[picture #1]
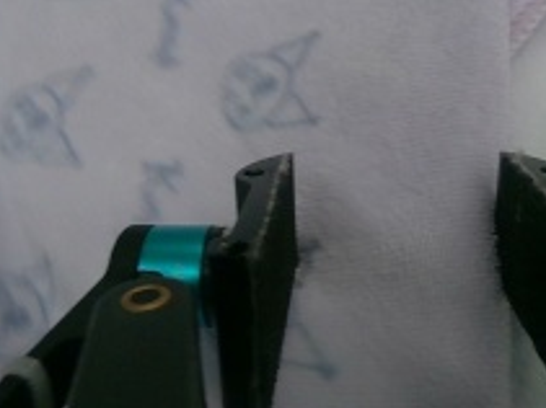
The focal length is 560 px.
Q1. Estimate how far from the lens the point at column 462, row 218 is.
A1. 9.3 centimetres.

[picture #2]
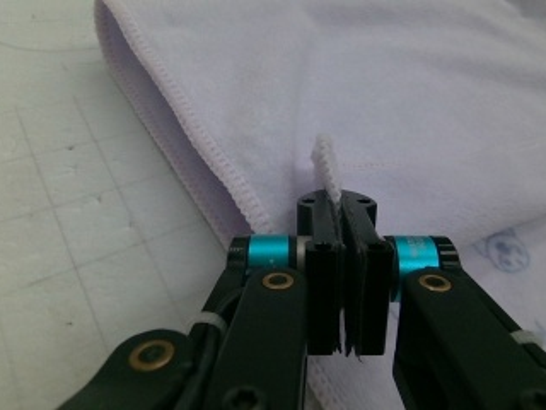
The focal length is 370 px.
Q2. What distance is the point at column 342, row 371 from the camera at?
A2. 9.0 centimetres.

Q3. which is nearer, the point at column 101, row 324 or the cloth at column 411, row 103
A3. The point at column 101, row 324.

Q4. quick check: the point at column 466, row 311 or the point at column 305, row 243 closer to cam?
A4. The point at column 466, row 311.

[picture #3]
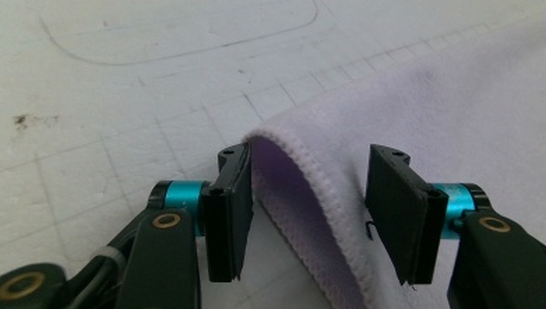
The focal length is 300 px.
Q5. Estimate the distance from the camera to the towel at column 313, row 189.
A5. 8.5 centimetres.

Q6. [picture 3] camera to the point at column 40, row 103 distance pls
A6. 11.2 centimetres.

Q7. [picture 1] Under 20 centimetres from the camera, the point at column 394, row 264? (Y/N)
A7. Y.

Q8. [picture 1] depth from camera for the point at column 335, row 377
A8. 9.1 centimetres.

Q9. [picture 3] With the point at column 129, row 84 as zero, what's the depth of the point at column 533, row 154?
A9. 4.3 centimetres.

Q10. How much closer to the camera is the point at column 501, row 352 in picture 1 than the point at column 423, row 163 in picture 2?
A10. 8.1 centimetres.

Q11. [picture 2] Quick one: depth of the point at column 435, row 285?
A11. 6.9 centimetres.

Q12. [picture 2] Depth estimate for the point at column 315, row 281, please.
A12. 7.9 centimetres.

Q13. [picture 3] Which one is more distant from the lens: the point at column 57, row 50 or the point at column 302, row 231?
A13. The point at column 57, row 50.

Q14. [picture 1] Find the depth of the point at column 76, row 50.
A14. 14.5 centimetres.

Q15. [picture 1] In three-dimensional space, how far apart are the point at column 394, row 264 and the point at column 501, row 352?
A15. 2.2 centimetres.

